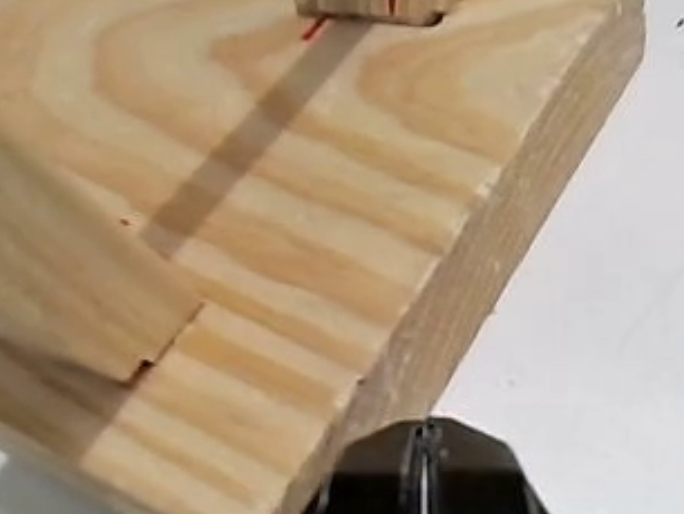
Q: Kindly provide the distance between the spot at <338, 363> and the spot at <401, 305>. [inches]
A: 0.6 inches
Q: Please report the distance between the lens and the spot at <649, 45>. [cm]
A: 17.1 centimetres
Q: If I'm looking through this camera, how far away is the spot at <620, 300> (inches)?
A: 4.9 inches
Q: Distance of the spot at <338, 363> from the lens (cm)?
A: 10.4 centimetres
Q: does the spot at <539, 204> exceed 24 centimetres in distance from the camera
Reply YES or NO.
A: NO
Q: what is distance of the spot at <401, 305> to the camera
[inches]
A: 4.3 inches
